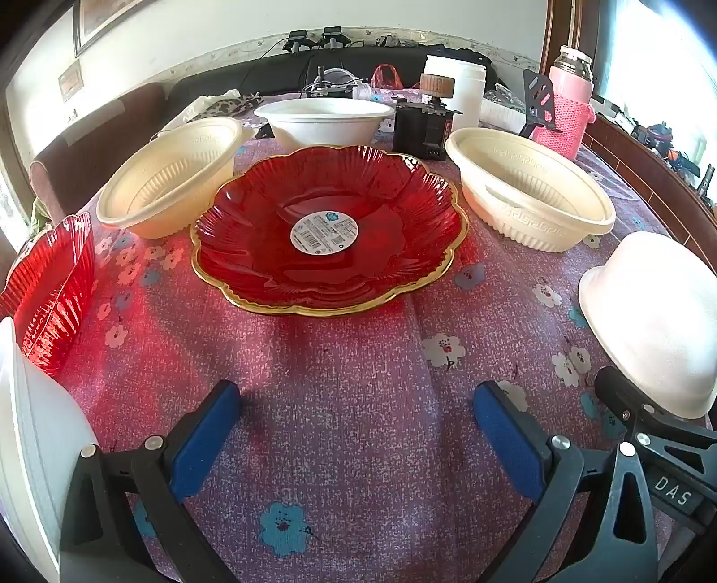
(1) closest to cam between the point at column 549, row 501 and the point at column 273, row 517? Answer in a sentence.
Solution: The point at column 549, row 501 is closest.
(2) From the point at column 320, row 537, how far is the point at column 549, row 501 (metres)? Tell me briefly.
Solution: Roughly 0.081 meters in a straight line.
(3) Looking at this photo, is the point at column 176, row 312 or the point at column 320, row 537 farther from where the picture was taken? Tell me briefly.
Solution: The point at column 176, row 312, by depth.
